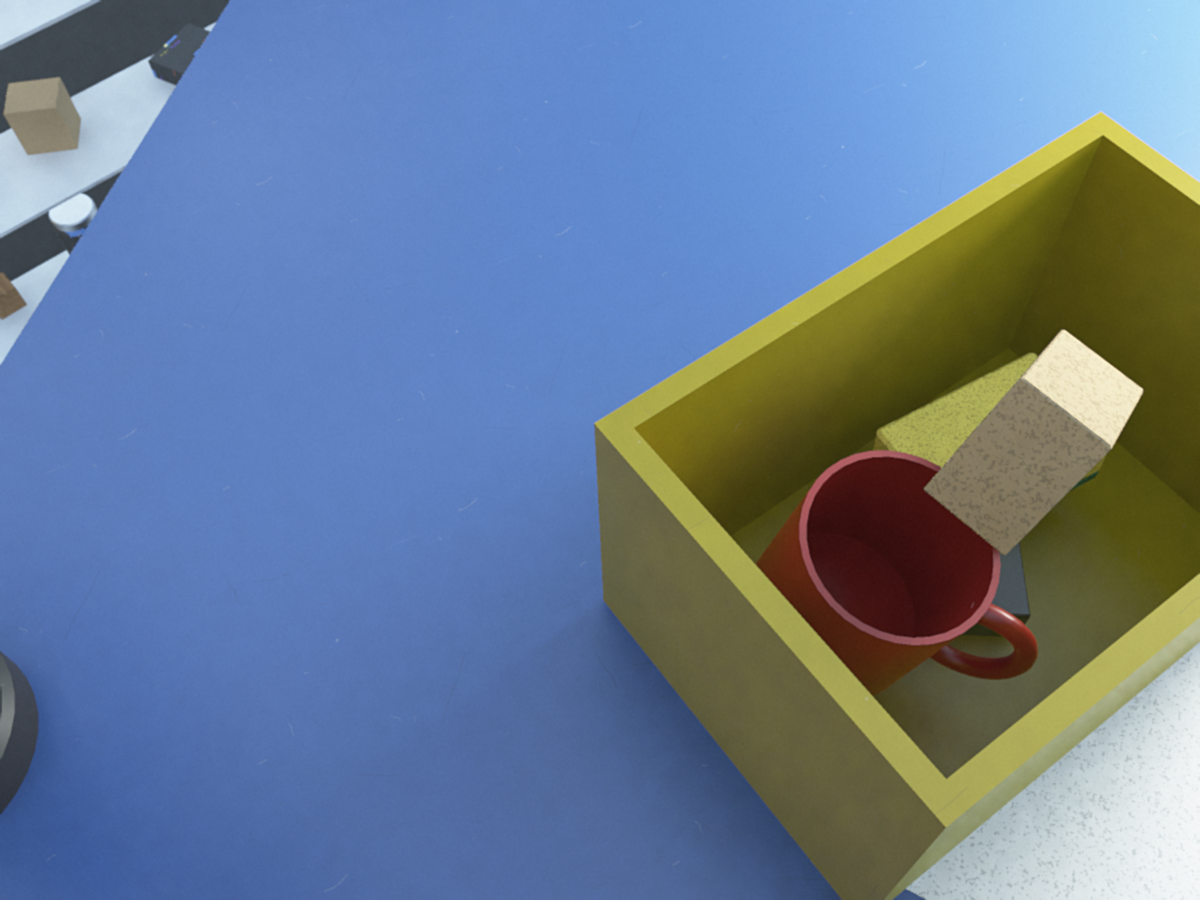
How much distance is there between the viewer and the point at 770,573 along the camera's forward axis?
0.53 m

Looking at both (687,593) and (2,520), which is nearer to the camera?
(687,593)

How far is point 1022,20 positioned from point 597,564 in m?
0.54

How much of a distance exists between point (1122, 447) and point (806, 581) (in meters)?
0.28

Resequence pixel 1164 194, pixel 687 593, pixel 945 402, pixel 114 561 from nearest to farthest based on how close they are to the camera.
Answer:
pixel 687 593
pixel 1164 194
pixel 945 402
pixel 114 561

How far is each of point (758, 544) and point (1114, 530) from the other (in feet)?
0.63

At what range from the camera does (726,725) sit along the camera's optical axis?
55.1 cm

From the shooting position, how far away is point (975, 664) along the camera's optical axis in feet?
1.78

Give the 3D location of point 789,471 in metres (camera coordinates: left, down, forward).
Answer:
(-0.100, 0.011, 0.624)

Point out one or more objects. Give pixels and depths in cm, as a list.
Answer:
- box (1036,442): 46.2 cm

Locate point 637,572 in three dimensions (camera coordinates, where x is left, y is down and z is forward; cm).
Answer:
(-1.7, 5.6, 54.2)

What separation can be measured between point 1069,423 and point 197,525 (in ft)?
1.49

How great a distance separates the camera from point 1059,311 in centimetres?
64.8

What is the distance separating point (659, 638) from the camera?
57.0 centimetres

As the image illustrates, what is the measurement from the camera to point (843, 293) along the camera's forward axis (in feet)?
1.68

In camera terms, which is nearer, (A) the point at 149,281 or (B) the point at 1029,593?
(B) the point at 1029,593

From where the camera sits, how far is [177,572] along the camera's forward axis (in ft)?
2.10

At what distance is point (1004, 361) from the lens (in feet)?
2.28
